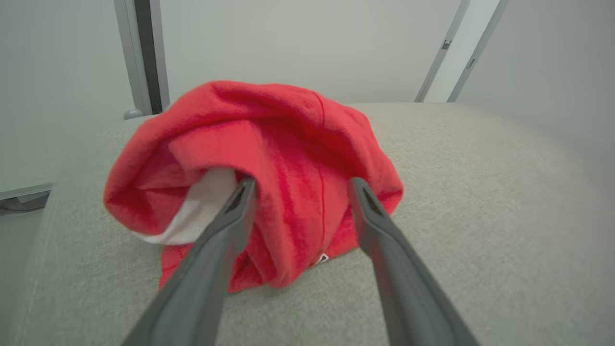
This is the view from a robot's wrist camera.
What is the distance between the camera and pixel (403, 258)? Roughly is fine.
Answer:
About 3 in.
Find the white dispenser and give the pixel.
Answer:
No white dispenser visible.
Please determine how far apart pixel (467, 208) and the bunched red garment @ (298, 139) are. Roughly is fine.
Answer:
About 8 in.
